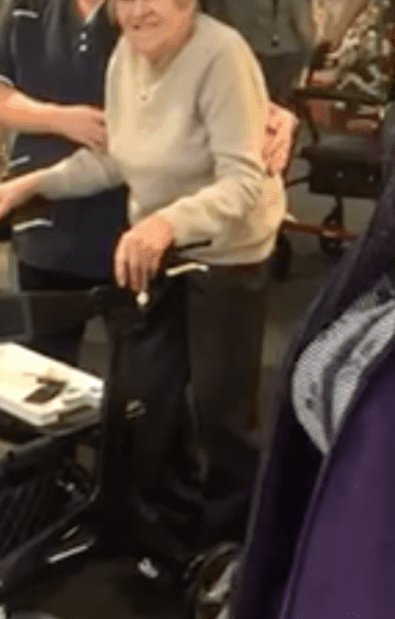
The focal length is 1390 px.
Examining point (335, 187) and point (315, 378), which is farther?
point (335, 187)

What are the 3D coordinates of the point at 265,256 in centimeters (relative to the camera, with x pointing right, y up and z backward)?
(13, 10, -256)

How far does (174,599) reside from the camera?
2.93 meters

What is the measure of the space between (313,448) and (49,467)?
1.19 meters

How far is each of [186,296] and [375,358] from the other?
4.46 ft

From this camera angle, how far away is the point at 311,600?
1192 mm

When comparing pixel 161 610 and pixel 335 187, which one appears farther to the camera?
pixel 335 187

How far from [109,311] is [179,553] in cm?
55

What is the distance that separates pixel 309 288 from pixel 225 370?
9.03 feet

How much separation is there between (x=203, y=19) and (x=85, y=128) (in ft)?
1.09

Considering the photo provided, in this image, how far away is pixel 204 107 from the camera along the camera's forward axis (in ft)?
7.85

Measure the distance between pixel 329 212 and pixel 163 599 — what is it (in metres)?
3.24

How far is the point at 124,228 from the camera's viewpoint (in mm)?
2693

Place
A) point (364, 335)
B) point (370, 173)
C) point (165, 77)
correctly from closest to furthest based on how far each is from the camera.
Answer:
point (364, 335) → point (165, 77) → point (370, 173)

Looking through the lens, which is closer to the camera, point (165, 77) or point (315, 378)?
point (315, 378)

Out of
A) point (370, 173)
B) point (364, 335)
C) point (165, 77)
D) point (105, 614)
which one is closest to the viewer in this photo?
point (364, 335)

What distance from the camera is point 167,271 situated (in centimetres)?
235

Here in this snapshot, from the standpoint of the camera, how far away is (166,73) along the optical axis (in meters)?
2.43

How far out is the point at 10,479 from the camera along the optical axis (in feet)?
7.92

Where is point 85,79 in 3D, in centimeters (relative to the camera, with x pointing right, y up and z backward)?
(-22, 45, -272)

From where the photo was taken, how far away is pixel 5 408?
2518 mm

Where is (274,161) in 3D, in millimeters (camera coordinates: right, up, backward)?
(138, 265, -2483)

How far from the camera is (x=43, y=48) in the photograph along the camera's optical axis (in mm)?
2746
